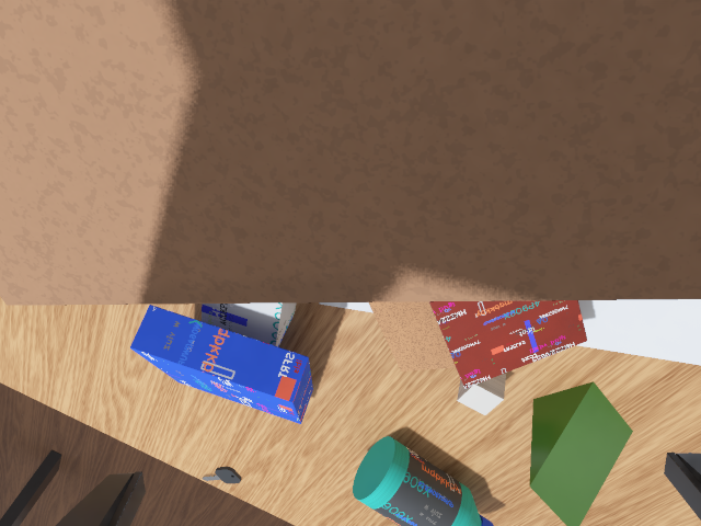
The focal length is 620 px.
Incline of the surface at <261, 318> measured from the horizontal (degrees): 0
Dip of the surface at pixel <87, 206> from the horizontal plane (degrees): 0
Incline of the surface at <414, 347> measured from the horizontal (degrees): 0
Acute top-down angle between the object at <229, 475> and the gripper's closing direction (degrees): 29
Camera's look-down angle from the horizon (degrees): 48
